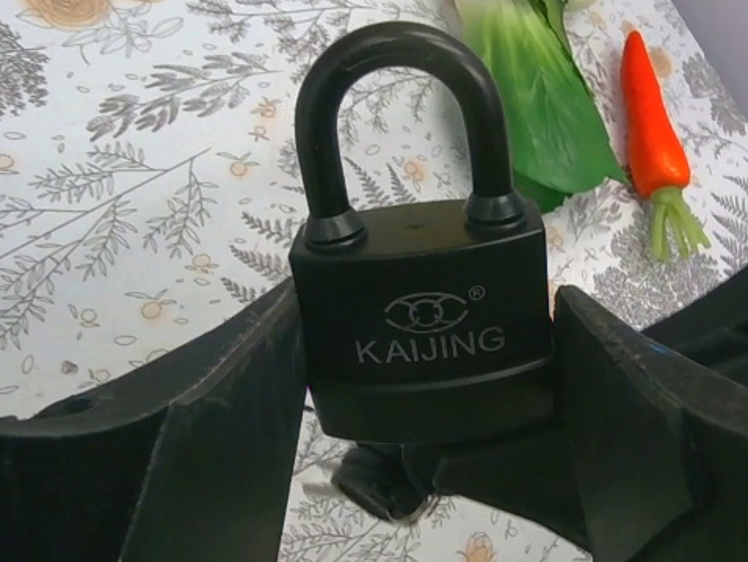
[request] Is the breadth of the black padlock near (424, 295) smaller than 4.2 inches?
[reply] yes
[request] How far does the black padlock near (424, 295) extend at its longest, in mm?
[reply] Probably 87 millimetres.
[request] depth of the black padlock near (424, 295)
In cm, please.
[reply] It's 12.1 centimetres away.
